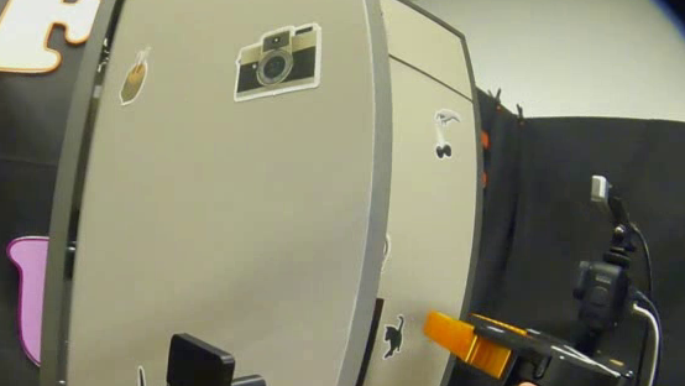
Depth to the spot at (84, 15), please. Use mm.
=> 560 millimeters
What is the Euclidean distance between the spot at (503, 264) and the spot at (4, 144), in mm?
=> 1230 millimeters
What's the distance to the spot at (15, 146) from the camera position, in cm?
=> 46.3 centimeters
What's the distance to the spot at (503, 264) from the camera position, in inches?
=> 43.2 inches
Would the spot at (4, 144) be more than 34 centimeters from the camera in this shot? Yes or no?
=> Yes
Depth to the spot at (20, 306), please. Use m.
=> 0.434 meters
